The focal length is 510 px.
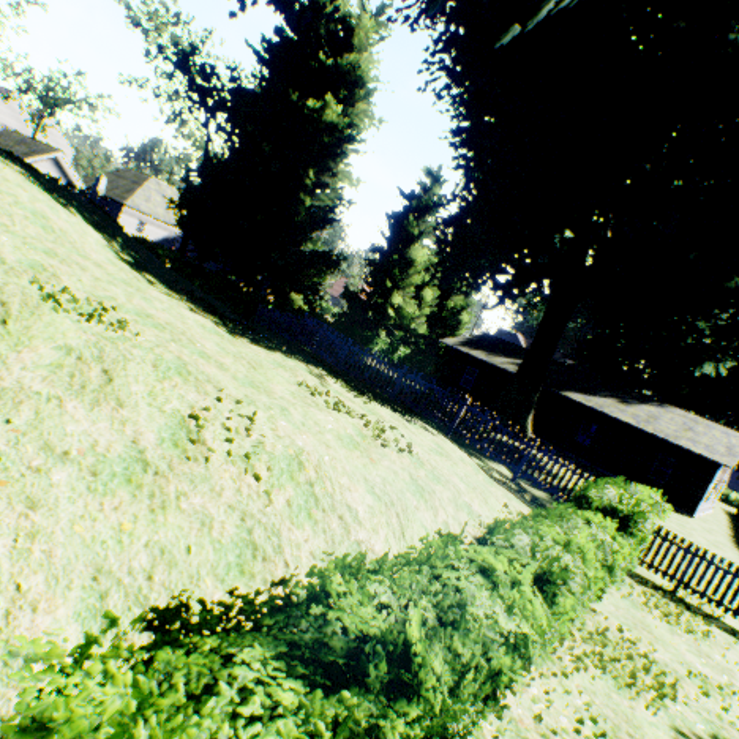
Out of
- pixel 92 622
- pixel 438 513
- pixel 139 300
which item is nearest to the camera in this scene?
pixel 92 622

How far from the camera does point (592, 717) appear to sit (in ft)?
18.6

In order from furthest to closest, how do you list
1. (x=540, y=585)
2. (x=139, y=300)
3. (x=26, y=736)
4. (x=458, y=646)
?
1. (x=139, y=300)
2. (x=540, y=585)
3. (x=458, y=646)
4. (x=26, y=736)

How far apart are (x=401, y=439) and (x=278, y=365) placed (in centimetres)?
305

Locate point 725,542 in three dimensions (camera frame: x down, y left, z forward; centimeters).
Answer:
(884, -1819, 2385)

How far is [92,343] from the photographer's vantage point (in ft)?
21.1

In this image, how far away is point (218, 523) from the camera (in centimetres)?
562

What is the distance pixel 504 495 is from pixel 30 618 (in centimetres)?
1103

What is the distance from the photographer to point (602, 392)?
34087 millimetres

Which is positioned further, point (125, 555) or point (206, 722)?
point (125, 555)

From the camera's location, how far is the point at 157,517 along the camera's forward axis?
5185mm

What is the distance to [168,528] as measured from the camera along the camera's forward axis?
17.1ft

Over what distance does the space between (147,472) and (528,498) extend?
1233cm

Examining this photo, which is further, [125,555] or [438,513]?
[438,513]

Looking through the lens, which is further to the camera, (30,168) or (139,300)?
(30,168)

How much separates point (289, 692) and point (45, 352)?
17.3 ft

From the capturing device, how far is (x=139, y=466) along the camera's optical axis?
18.0ft

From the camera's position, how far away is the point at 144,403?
6271 millimetres

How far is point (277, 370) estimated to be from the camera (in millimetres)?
10357

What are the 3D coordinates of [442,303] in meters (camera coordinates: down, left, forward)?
(-6.54, -7.69, 51.98)

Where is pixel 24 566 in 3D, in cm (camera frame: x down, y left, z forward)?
(161, 277, 420)

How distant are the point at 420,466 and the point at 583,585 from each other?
183 inches

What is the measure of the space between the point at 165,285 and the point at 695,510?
29642 mm
